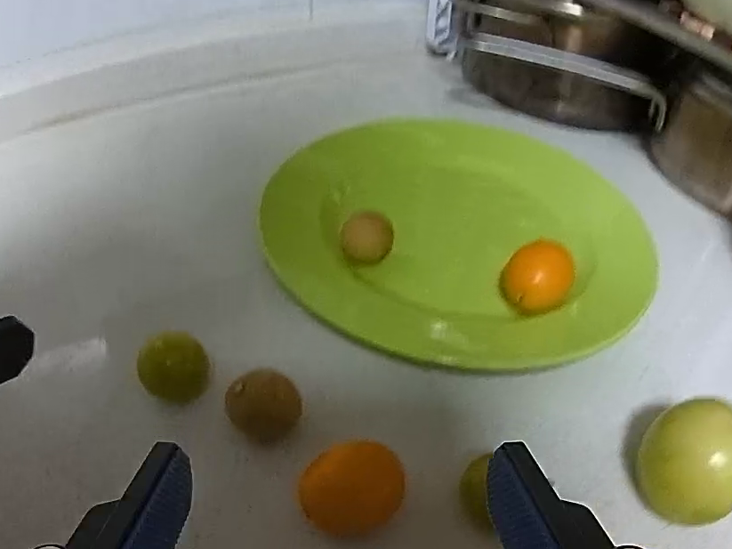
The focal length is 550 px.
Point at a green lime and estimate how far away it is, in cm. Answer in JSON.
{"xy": [173, 367], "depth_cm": 21.1}
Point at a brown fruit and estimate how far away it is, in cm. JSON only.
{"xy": [262, 404], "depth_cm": 19.7}
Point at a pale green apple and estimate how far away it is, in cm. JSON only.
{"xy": [696, 460], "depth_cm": 15.8}
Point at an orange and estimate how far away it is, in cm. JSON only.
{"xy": [351, 487], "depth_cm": 16.9}
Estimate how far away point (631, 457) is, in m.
0.201
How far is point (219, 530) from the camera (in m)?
0.182
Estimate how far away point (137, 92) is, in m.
0.448
